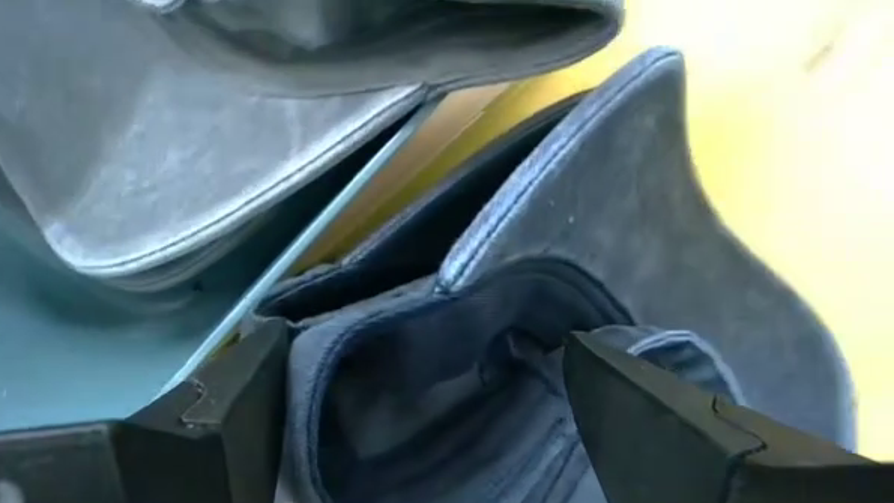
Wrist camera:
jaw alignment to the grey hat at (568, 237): Right 2.9 cm, up 2.0 cm.
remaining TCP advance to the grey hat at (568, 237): 2.6 cm.
